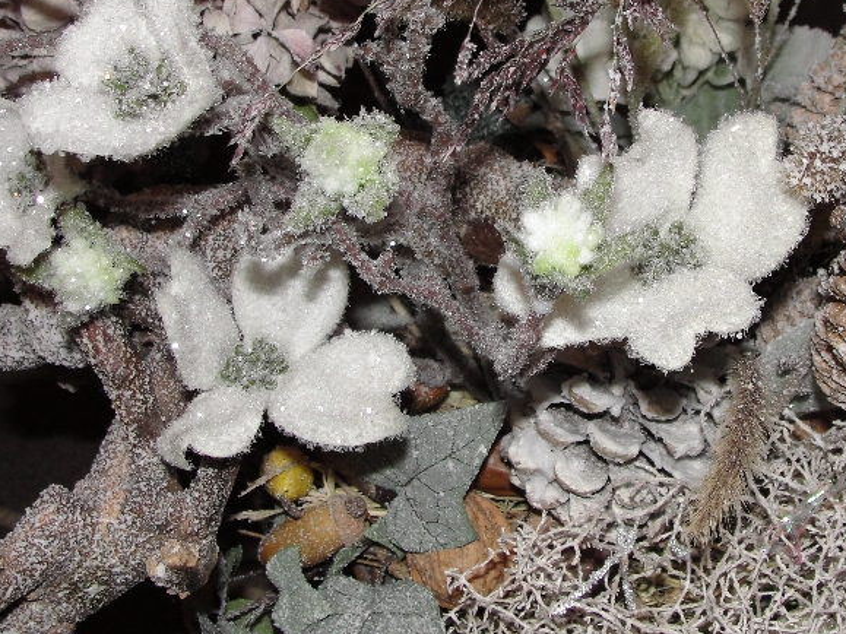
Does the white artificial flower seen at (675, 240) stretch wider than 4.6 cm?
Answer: yep
